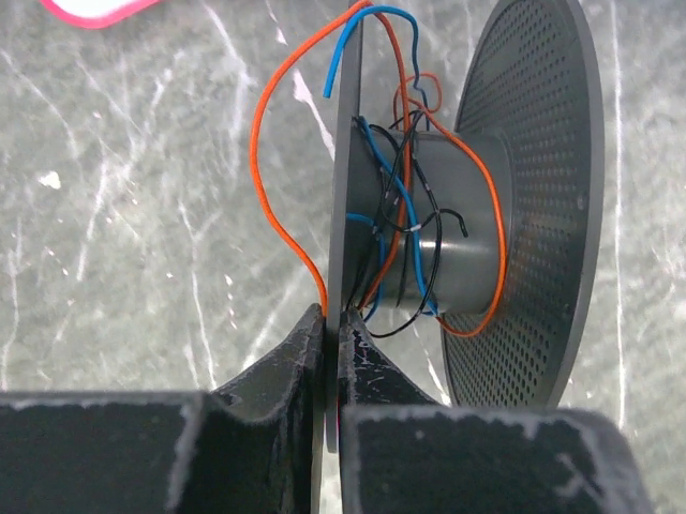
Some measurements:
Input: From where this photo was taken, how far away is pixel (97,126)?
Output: About 312 millimetres.
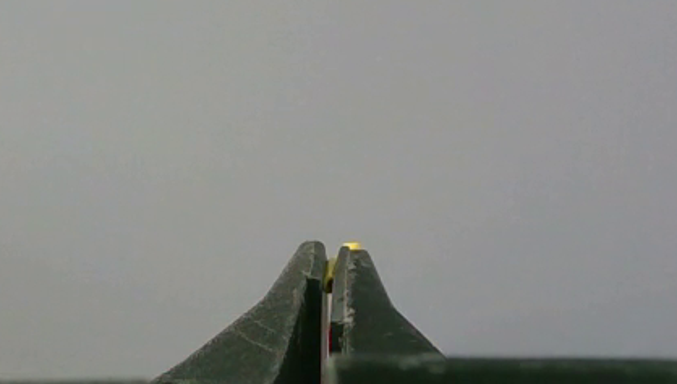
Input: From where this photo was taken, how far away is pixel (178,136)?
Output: About 506 millimetres.
